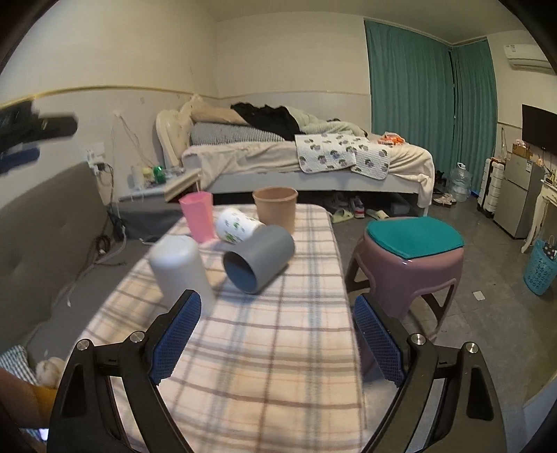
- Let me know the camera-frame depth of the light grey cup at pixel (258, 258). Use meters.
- 0.282 m, roughly.
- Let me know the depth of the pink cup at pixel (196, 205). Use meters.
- 0.398 m, roughly.
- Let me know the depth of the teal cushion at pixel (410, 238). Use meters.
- 0.485 m, roughly.
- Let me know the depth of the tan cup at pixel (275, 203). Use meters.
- 0.397 m, roughly.
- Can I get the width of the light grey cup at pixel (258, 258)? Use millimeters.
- Close to 67 mm.
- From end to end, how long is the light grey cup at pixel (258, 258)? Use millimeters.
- My estimate is 116 mm.
